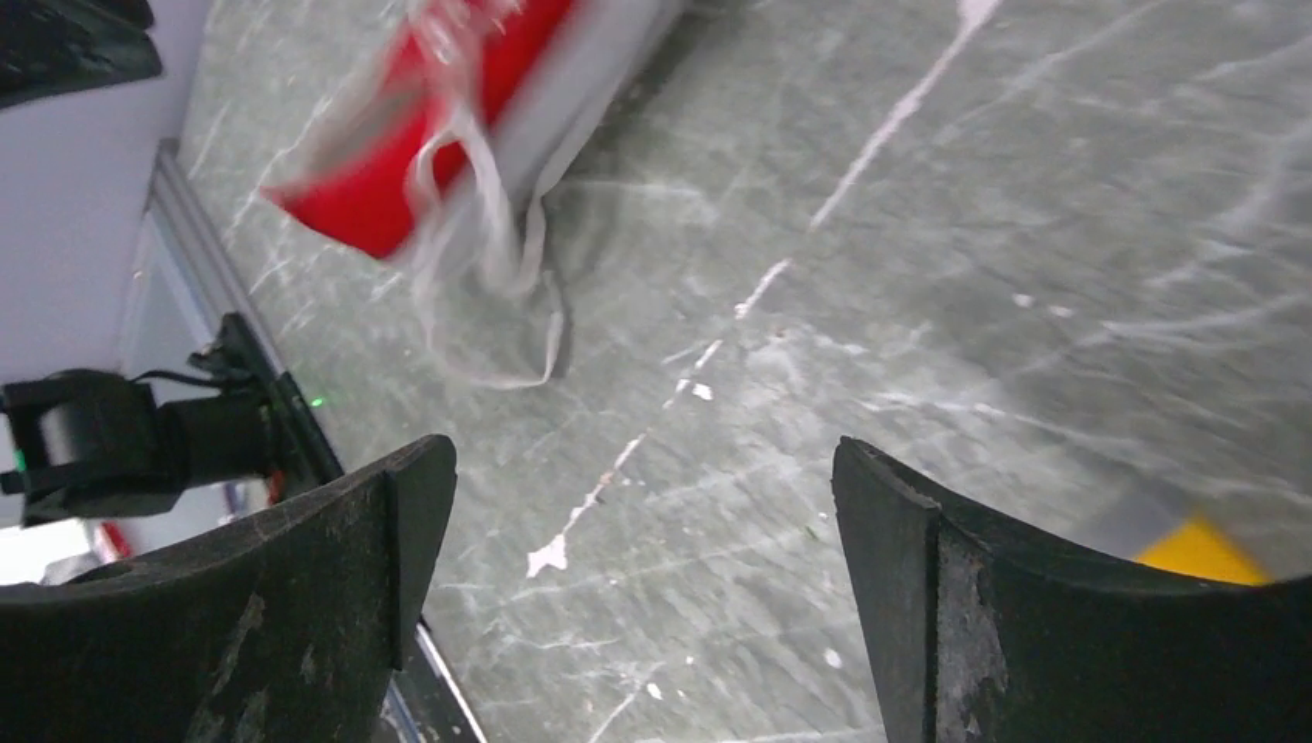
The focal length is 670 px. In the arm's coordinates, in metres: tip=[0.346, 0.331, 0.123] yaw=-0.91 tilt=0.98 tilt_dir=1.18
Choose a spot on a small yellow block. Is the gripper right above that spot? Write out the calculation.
Small yellow block: pixel (1195, 553)
Where the gripper would land: (842, 403)
Offset right in the image: about 0.101 m
Offset up in the image: about -0.028 m
Image right, in the arm's axes = (cos(yaw), sin(yaw)) = (cos(-0.91), sin(-0.91)) = (0.614, -0.790)
Image up, in the arm's axes = (-sin(yaw), cos(yaw)) = (0.790, 0.614)
Move = offset right * image right + offset up * image up = 0.101 * (0.614, -0.790) + (-0.028) * (0.790, 0.614) = (0.040, -0.097) m
New position = tip + move = (0.346, 0.331) + (0.040, -0.097) = (0.386, 0.234) m
Length of the move = sqrt(0.040^2 + (-0.097)^2) = 0.105 m
Lined up (within 0.02 m)? 0.105 >= 0.02, so no
